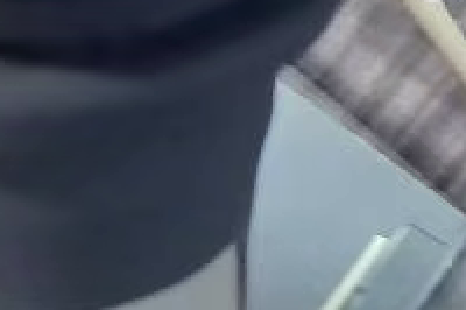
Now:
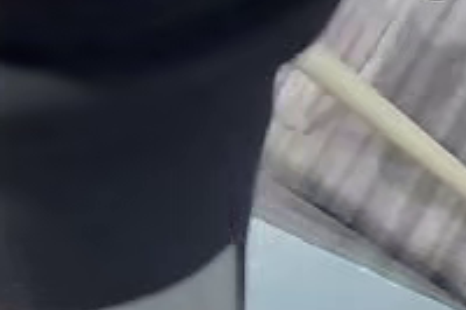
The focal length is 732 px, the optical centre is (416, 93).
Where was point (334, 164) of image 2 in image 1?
hidden
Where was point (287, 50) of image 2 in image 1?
on the gripper
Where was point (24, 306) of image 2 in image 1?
on the gripper
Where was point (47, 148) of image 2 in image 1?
on the gripper
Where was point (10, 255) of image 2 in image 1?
on the gripper
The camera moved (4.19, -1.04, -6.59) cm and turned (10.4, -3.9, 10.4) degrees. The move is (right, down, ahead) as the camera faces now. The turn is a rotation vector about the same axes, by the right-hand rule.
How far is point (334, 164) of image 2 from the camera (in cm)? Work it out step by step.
Match in image 1: hidden, so can't triangulate
Depth by eye ≈ 94.4 cm
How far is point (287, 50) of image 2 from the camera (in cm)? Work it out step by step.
Match in image 1: it moves with the camera, so can't triangulate
Depth by eye ≈ 6.5 cm
